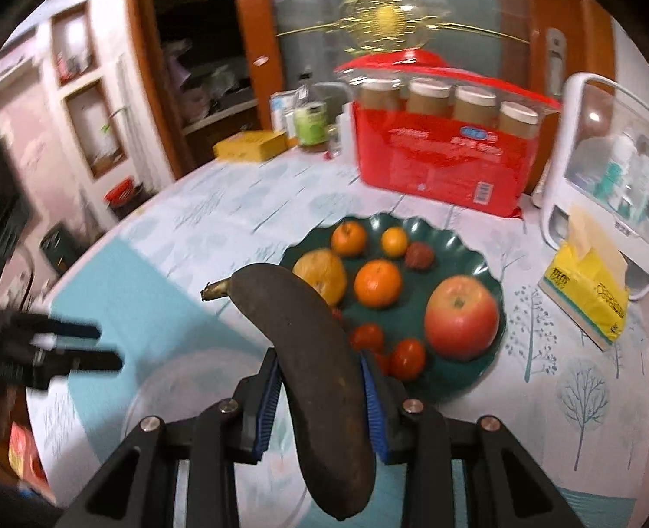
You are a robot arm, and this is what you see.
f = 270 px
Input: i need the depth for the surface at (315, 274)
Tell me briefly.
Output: Roughly 9.4 in from the viewpoint.
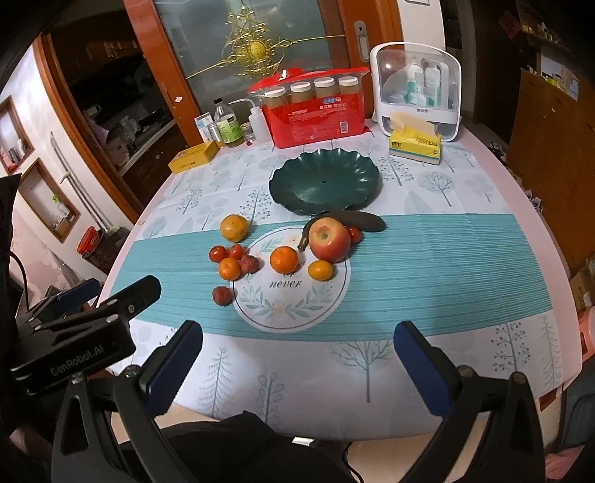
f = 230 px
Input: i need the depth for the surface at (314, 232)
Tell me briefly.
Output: Roughly 13.6 in from the viewpoint.
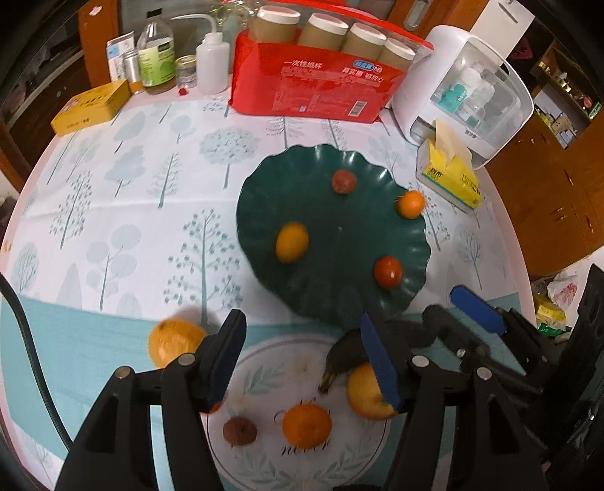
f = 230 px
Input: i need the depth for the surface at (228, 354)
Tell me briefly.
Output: Roughly 3.4 in from the viewpoint.
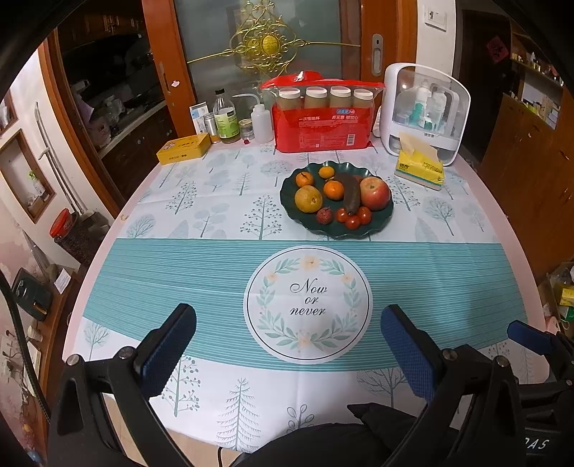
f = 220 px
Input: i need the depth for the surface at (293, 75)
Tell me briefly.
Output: Roughly 17.6 in from the viewpoint.
